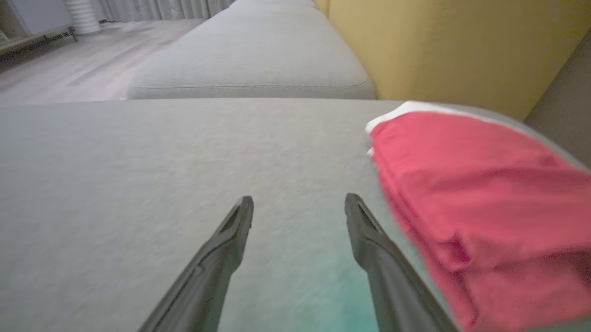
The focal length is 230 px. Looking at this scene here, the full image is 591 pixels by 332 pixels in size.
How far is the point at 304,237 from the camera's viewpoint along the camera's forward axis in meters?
0.150

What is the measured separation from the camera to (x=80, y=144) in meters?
0.220

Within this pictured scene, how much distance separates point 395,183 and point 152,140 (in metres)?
0.228

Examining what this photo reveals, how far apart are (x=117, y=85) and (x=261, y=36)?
1.206m

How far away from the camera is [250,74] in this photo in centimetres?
46.9

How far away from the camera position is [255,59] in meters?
0.501

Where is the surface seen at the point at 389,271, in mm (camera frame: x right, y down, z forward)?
(30, 27, 72)

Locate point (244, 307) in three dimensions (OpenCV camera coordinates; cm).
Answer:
(-2.7, 6.5, 12.0)

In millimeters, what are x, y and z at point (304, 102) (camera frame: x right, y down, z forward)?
(11, -113, 311)

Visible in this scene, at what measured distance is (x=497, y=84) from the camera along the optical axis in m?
0.410

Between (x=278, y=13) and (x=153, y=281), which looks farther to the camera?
(x=278, y=13)

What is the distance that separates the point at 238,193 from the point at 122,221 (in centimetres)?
8.0

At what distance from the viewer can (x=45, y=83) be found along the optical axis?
1377mm

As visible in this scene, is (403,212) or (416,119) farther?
(416,119)

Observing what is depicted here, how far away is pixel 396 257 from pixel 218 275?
5.8 cm

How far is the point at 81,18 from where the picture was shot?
222.0 cm

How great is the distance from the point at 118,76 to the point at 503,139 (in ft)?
6.355

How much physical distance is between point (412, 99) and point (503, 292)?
41.9 cm

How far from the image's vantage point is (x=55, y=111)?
28.5 centimetres

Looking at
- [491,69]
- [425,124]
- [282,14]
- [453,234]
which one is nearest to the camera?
[453,234]

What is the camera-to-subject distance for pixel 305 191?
0.179m

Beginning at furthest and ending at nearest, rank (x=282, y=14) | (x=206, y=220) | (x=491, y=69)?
(x=282, y=14)
(x=491, y=69)
(x=206, y=220)
